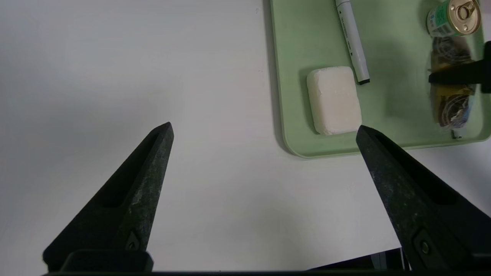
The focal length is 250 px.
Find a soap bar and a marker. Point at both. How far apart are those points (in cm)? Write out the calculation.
Soap bar: pixel (335, 104), depth: about 30.9 cm
Marker: pixel (362, 74), depth: about 34.0 cm
Gap across the image: about 6.7 cm
Depth gap = 34.0 - 30.9 = 3.1 cm
Distance = sqrt(gap across the image^2 + depth gap^2) = sqrt(6.7^2 + 3.1^2) = 7.4 cm
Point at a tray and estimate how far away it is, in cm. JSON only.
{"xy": [391, 19], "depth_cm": 37.9}
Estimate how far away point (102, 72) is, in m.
0.269
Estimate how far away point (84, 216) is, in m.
0.071
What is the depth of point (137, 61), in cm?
28.0
